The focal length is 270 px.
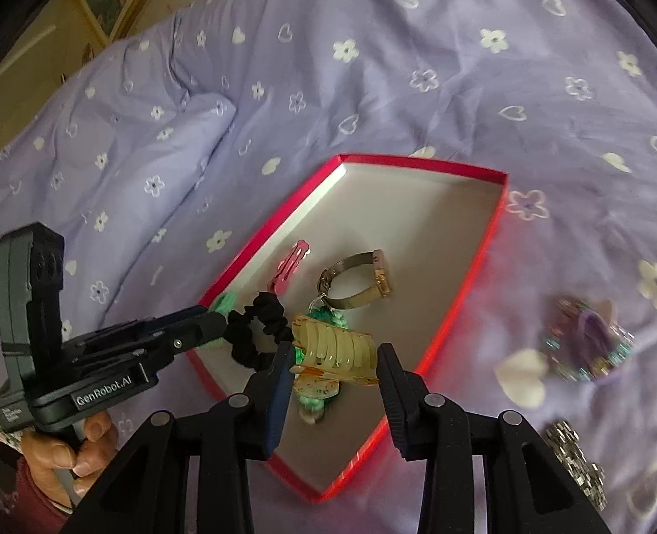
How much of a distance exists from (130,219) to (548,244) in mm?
643

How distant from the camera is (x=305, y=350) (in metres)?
0.10

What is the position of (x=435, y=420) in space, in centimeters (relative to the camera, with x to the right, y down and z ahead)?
(3.2, 4.6, 6.7)

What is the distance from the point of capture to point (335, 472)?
129mm

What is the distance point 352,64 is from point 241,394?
470mm

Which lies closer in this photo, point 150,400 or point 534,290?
point 534,290

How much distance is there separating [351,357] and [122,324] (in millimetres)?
188

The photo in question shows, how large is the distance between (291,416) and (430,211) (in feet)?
0.69

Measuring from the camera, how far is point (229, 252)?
1.085 feet

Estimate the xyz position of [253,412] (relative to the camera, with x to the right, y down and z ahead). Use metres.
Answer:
(-0.024, 0.045, 0.074)

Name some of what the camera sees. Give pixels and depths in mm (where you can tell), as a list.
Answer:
- silver chain [576,466]
- black scrunchie [246,331]: 221 mm
- purple bedspread [372,89]: 350 mm
- pink snap clip [291,267]: 256 mm
- gold watch-like bangle [356,282]
- red tray [415,293]: 192 mm

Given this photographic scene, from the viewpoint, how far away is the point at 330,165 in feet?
1.05

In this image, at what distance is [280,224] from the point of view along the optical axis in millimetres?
296

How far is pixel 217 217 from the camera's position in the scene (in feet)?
1.32

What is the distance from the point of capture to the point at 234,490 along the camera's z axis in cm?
4.2

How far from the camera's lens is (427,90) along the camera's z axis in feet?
1.04

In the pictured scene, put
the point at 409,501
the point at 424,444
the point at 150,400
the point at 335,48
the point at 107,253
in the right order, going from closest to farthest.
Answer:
the point at 424,444 < the point at 409,501 < the point at 150,400 < the point at 335,48 < the point at 107,253

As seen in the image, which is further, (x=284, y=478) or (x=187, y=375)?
(x=187, y=375)
